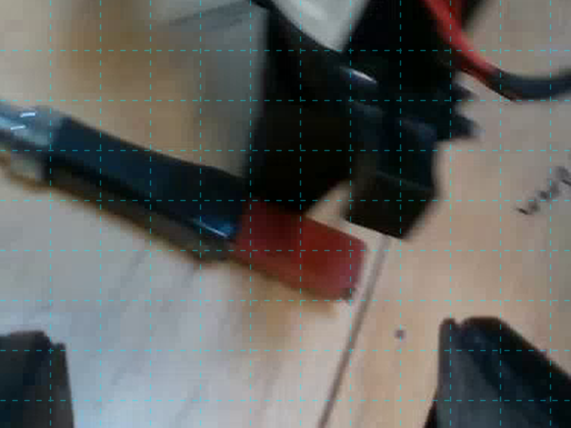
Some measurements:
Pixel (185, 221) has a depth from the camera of 31.8 cm.
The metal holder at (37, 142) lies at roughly 31.3 cm from the camera.
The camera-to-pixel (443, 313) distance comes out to 35.9 cm.
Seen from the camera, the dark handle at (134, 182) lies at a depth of 31.7 cm.
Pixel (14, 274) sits 31.3 cm from the camera.
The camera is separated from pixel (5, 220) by 32.0 cm.
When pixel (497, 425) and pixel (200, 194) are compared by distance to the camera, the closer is pixel (497, 425).
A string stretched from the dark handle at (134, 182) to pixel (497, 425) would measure 23.3 cm.
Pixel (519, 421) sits 9.3 cm from the camera.
